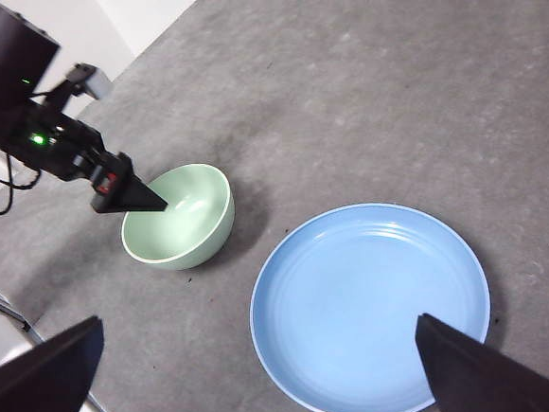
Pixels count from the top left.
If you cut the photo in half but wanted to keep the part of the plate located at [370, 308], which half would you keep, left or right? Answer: right
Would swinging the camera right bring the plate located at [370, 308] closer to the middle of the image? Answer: yes
